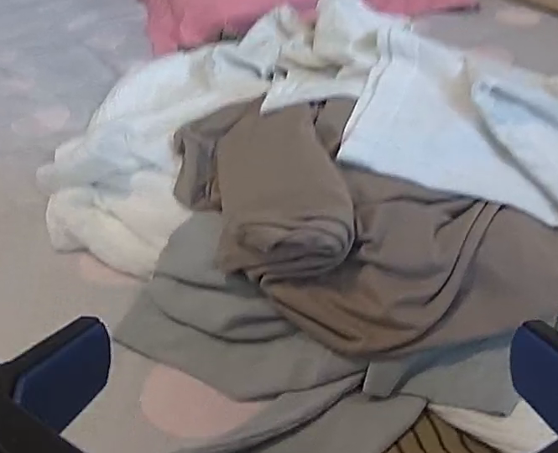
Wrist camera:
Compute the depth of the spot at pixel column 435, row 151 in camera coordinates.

Close to 36.2 centimeters.

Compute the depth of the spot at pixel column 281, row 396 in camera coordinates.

Close to 35.6 centimeters.

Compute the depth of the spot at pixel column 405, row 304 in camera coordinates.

Close to 33.8 centimeters.

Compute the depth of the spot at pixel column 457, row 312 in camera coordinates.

Close to 33.7 centimeters.

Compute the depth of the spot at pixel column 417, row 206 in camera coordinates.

Close to 34.9 centimeters.

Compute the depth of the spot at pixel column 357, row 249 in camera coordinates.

Close to 35.1 centimeters.

